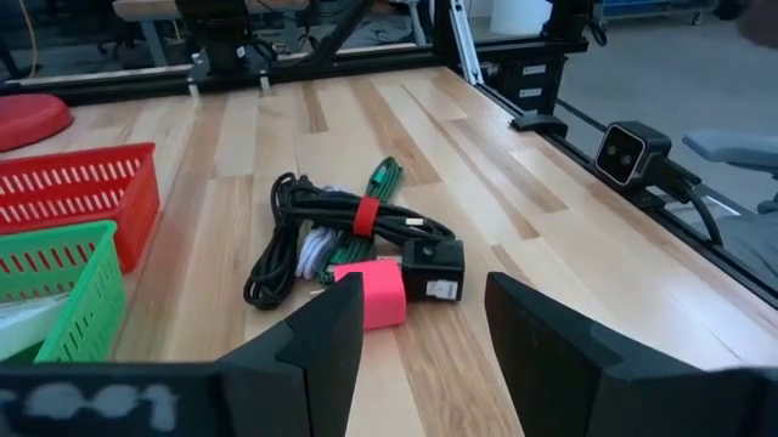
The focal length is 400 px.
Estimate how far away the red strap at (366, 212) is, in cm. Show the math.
True size ≈ 2.9 cm
Edges: (361, 235), (370, 196)
Apparent size = √((370 - 361)² + (235 - 196)²) = 40 px
Depth = focal length · true size / apparent size = 400 · 2.9 / 40 = 29.0 cm
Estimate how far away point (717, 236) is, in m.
0.289
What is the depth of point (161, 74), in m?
0.628
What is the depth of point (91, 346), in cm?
20.7
